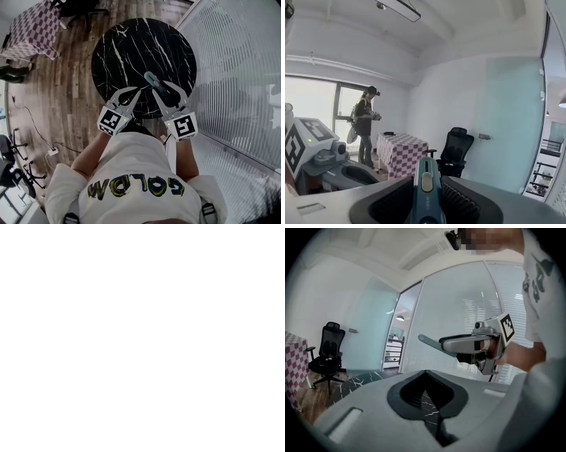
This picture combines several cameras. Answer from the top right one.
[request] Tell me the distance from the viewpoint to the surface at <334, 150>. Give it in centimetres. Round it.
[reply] 14 cm.
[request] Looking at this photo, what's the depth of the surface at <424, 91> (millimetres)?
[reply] 2773 mm.
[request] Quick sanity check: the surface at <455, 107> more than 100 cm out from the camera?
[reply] Yep.
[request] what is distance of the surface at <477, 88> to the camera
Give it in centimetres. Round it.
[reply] 177 cm.
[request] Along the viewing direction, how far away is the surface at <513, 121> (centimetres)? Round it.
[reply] 128 cm.
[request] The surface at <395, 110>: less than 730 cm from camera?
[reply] Yep.
